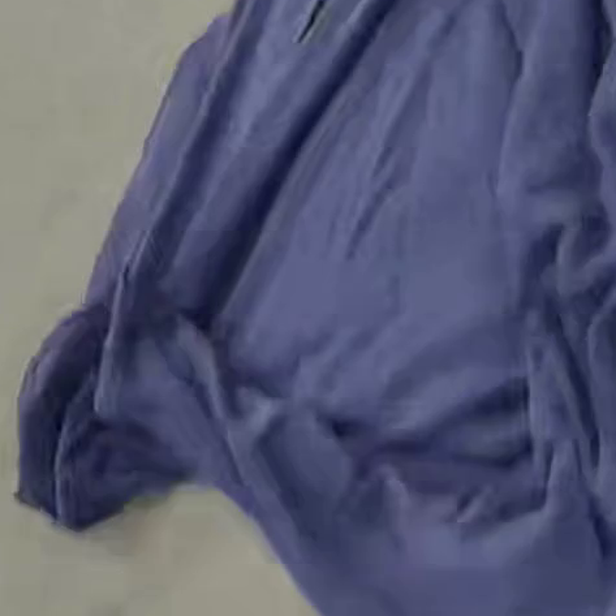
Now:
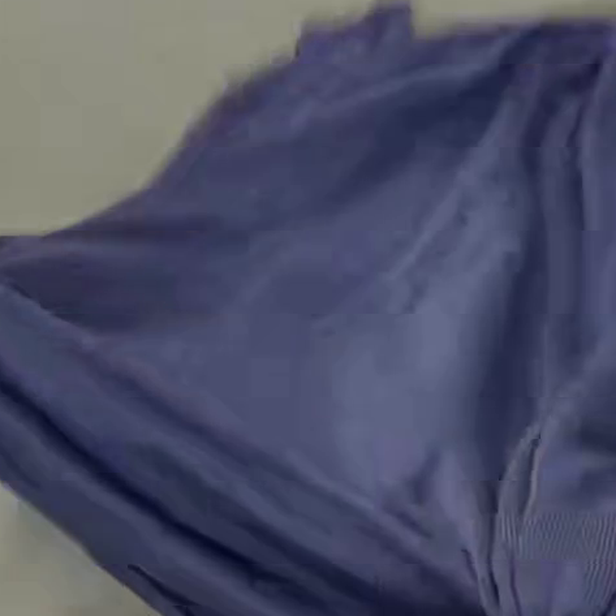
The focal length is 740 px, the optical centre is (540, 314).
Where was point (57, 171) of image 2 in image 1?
[107, 15]
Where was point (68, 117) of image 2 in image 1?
out of view
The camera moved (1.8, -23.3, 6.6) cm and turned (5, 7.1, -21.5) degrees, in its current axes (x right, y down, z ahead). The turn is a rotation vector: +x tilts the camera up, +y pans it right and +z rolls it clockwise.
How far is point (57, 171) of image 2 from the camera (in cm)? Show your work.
Same point in image 1: (107, 15)
Lens distortion: too large to triangulate
Depth: about 43.4 cm
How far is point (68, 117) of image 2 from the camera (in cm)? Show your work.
Same point in image 1: out of view, so can't triangulate
Depth: about 46.5 cm
